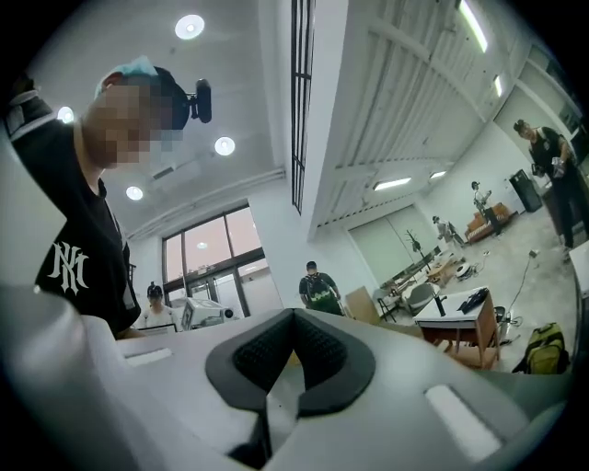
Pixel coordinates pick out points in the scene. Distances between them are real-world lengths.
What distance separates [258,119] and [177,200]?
3453 millimetres

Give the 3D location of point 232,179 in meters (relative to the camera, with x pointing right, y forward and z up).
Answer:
(-1.886, 3.892, 1.811)

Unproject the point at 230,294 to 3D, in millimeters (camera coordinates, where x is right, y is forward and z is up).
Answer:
(-1646, 3306, -1467)

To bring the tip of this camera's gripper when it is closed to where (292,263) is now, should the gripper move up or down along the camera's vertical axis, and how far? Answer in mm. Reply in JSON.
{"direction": "down", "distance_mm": 561}

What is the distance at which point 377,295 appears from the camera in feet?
9.526

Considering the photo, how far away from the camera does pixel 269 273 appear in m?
3.499

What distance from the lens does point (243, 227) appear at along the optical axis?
157.03 inches

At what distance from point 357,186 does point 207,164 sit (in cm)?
391.5

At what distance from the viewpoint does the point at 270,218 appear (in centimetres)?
381.1

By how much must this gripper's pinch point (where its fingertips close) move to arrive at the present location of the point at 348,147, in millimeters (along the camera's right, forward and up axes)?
(772, 1568, 1330)

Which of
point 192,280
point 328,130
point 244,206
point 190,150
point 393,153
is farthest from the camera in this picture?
point 244,206

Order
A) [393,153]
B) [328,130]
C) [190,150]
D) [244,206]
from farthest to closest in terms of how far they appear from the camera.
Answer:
[244,206] → [190,150] → [393,153] → [328,130]

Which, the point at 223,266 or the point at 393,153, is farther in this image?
the point at 223,266

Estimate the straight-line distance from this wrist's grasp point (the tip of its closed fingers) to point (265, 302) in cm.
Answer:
354.9

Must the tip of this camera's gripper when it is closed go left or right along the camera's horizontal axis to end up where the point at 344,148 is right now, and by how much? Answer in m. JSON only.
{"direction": "right", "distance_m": 0.716}

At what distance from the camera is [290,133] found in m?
2.526

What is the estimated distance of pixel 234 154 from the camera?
11.045 feet

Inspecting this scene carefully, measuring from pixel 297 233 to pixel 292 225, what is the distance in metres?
0.260

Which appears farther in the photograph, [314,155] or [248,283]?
[248,283]

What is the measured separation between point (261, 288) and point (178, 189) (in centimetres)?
384.9

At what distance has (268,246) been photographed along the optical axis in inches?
139.19

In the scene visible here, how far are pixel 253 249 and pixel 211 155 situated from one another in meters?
2.879

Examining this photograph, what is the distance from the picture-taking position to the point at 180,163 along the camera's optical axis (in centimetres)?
285.6

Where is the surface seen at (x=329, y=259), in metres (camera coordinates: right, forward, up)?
(0.909, 3.412, -0.536)

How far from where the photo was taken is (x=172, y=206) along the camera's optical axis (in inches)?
145.72

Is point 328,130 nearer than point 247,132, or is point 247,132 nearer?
point 328,130

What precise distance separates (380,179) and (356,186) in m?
0.588
